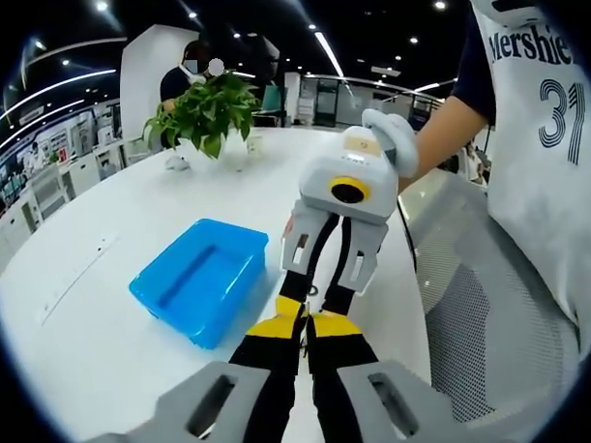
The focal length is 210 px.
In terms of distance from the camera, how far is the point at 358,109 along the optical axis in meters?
5.614

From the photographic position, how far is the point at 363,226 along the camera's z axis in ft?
0.553

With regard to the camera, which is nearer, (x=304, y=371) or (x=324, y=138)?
(x=304, y=371)

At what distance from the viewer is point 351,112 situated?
5730 mm

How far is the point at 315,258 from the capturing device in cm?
17.3

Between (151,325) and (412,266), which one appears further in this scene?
(412,266)

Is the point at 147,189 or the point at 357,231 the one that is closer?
the point at 357,231

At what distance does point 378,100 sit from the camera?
5214 mm

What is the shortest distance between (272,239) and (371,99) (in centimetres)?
673.7

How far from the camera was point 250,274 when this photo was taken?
0.800ft

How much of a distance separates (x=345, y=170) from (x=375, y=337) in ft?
0.644

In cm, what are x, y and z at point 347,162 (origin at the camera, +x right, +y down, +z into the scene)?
(3.1, -3.5, 11.7)

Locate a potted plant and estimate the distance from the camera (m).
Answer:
(206, 109), 0.463 m

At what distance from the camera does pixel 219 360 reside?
0.168 meters

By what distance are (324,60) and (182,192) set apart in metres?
6.069

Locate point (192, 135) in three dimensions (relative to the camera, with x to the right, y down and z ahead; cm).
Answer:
(-29.2, -24.2, 49.1)

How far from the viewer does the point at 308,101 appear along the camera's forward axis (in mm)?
5864

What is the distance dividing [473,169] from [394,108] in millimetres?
4808
